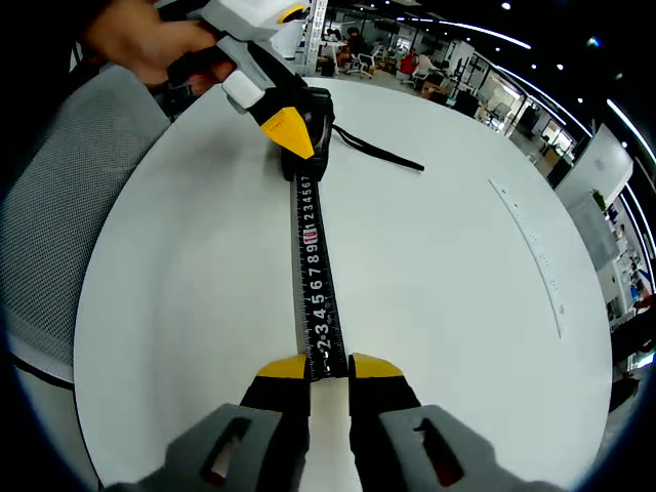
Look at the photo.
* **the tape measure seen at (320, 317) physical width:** 2.1 centimetres
